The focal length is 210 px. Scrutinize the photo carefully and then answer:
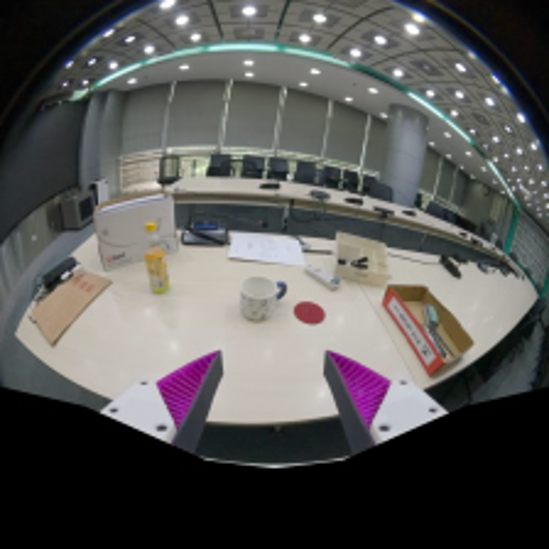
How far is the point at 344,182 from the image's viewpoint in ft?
18.105

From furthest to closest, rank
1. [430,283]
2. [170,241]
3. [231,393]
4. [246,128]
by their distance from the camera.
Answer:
[246,128] > [430,283] > [170,241] > [231,393]

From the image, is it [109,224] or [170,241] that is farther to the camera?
[170,241]

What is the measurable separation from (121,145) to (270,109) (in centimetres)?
392.8

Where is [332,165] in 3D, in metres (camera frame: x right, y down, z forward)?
(1.660, -3.149, 5.516)

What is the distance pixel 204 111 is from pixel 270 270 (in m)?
5.198

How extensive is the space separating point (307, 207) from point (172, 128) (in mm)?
4369

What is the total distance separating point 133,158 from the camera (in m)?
3.858

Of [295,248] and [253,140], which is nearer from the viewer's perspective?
[295,248]

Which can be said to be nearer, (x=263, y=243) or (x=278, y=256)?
(x=278, y=256)

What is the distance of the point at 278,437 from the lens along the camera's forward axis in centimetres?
98.5

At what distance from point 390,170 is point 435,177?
4.844 m

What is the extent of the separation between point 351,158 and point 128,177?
6.311 metres

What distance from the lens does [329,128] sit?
482.2 cm

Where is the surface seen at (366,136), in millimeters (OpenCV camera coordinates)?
(2810, -4234, 5120)

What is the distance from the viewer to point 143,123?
3.416 meters

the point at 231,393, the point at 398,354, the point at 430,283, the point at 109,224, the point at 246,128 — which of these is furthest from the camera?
the point at 246,128

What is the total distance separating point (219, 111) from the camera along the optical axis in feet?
12.829

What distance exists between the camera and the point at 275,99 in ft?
13.275

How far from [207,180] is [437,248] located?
11.554 feet

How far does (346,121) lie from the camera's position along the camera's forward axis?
4753mm

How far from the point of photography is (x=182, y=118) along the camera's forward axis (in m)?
3.736

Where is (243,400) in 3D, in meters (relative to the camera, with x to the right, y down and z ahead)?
(-0.060, 0.244, 0.357)
